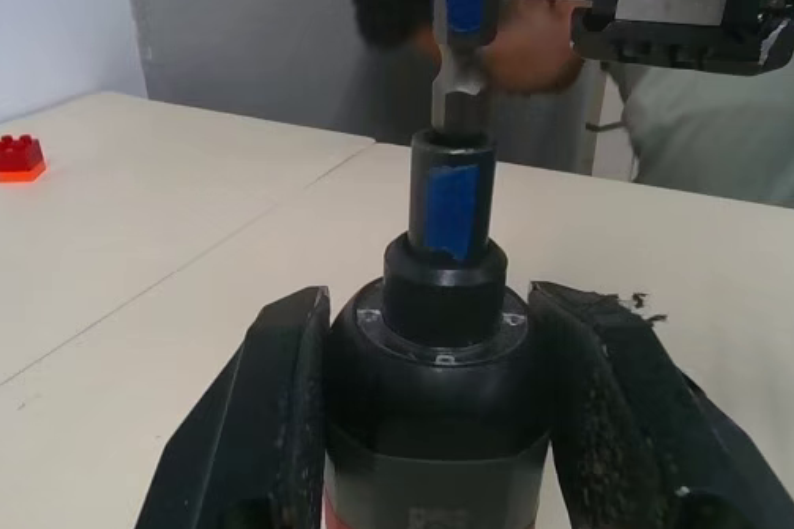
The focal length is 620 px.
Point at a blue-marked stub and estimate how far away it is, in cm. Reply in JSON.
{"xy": [450, 202], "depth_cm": 7.6}
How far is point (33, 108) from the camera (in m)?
0.67
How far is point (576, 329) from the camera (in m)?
0.08
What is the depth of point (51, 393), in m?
0.28
